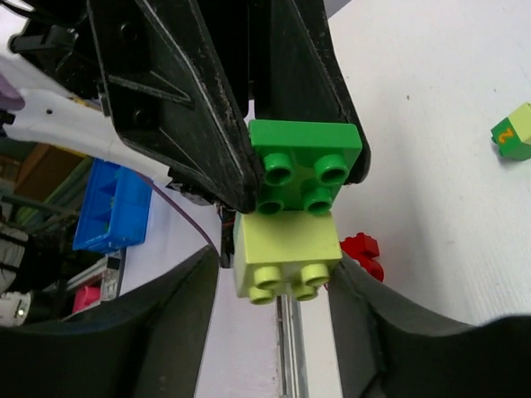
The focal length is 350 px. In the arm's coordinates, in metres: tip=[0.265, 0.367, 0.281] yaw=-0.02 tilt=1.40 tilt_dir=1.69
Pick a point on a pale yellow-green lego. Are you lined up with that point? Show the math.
Pale yellow-green lego: pixel (288, 250)
Going straight down, the gripper lands at: (457, 327)
Gap right in the image ≈ 0.028 m, after correcting for the viewing angle (in raw pixels, the point is left of the landing spot)
Gap up in the image ≈ -0.012 m, after correcting for the viewing angle (in raw pixels, the point is above the landing spot)
Image right, in the arm's axes = (cos(yaw), sin(yaw)) = (cos(-0.02), sin(-0.02)) = (1.000, -0.020)
Image up, in the arm's axes = (-sin(yaw), cos(yaw)) = (0.020, 1.000)
Move = gap right × image right + gap up × image up = 0.028 × (1.000, -0.020) + (-0.012) × (0.020, 1.000) = (0.028, -0.013) m
New position = tip + move = (0.265, 0.367) + (0.028, -0.013) = (0.293, 0.354) m
Distance to move = √(0.028² + (-0.013)²) = 0.031 m
Lined up (within 0.02 m)? 0.031 ≥ 0.02, so no
